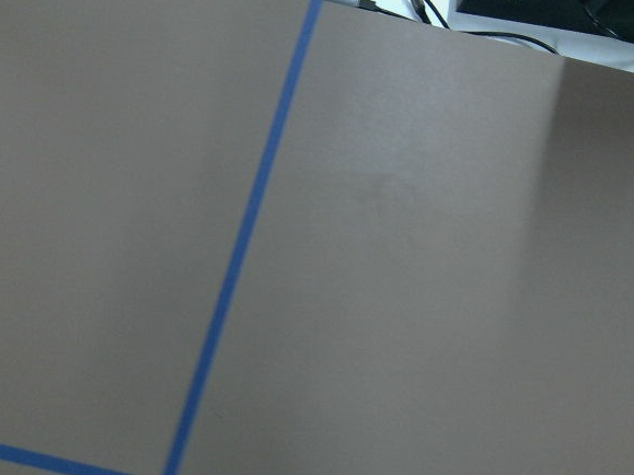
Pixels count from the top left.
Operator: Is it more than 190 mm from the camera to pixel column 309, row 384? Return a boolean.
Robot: True
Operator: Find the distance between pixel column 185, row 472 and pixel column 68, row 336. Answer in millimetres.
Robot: roughly 128 mm
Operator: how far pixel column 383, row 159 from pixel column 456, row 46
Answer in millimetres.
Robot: About 117 mm, straight-line.
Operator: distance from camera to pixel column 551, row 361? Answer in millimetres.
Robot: Roughly 375 mm from the viewpoint.
